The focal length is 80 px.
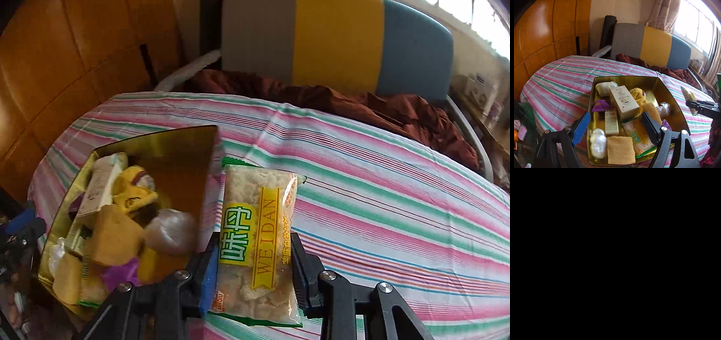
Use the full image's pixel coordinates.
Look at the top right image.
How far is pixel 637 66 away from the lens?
48.2 cm

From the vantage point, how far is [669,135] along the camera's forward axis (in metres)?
0.06

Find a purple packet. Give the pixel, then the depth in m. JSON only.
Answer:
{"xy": [600, 105], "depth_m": 0.210}

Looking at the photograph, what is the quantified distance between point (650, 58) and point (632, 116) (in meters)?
0.90

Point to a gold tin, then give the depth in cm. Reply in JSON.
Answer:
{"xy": [674, 103], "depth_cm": 21.9}

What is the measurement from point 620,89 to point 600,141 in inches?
6.20

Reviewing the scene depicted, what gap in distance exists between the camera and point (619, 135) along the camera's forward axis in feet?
0.57

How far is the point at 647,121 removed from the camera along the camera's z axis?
0.287 feet

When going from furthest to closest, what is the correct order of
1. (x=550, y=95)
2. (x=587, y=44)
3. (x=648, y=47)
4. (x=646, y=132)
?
(x=587, y=44)
(x=648, y=47)
(x=550, y=95)
(x=646, y=132)

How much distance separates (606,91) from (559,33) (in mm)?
898

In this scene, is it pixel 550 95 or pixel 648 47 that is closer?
pixel 550 95

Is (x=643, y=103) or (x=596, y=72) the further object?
(x=596, y=72)

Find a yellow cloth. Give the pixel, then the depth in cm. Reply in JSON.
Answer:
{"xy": [637, 94], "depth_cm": 23.9}

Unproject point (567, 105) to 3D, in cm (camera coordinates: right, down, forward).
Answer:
(-17.1, 5.5, 24.2)

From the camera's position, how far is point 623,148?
128mm

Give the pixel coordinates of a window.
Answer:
[697,26]

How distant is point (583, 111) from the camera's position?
234 mm

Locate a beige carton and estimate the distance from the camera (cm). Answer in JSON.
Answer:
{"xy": [624, 101], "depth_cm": 20.9}

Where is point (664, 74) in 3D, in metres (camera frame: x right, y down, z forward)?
(0.327, -0.107, 0.459)

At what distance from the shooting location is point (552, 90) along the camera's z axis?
28.7 centimetres

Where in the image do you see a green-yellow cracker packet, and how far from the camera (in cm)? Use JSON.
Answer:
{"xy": [638, 137], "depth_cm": 15.8}

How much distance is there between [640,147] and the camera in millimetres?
140

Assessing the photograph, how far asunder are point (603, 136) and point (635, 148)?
7.8 cm
